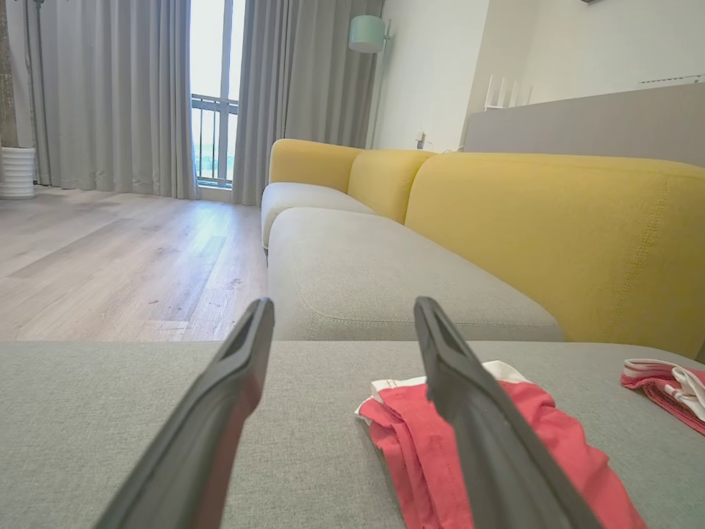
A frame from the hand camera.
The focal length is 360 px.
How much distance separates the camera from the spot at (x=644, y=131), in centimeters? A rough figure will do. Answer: 98
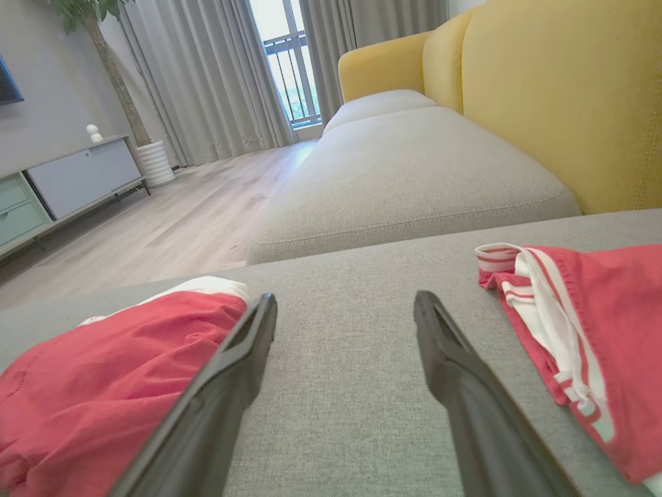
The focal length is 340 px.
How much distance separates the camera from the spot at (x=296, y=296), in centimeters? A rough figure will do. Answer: 31
